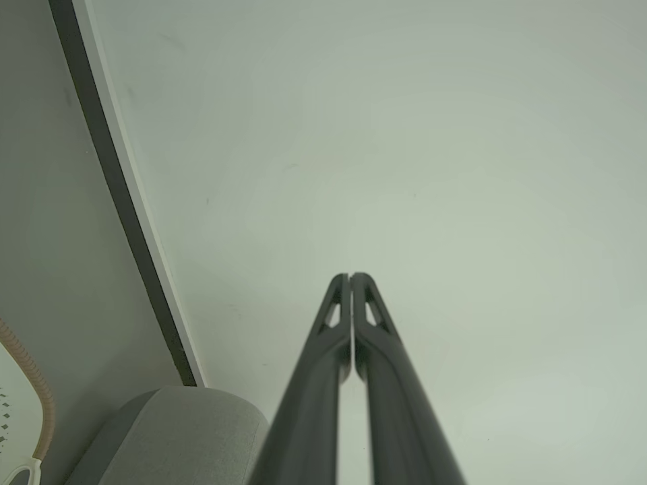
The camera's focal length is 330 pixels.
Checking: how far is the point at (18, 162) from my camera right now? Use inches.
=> around 19.7 inches
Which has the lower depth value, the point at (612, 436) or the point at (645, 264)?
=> the point at (645, 264)
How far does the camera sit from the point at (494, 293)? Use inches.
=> around 28.3 inches
